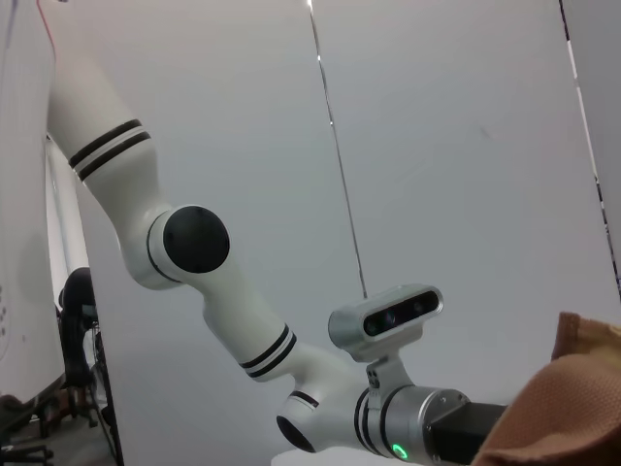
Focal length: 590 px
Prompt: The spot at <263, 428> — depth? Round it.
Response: Approximately 0.89 meters.

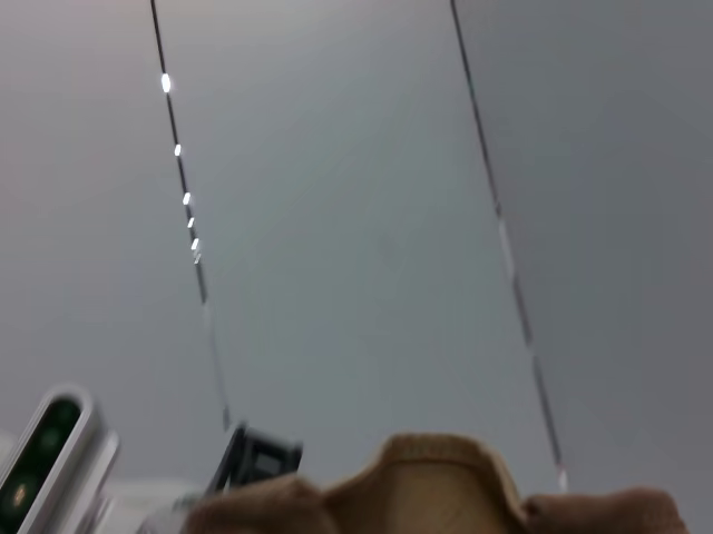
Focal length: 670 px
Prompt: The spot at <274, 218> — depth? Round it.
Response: Approximately 0.84 meters.

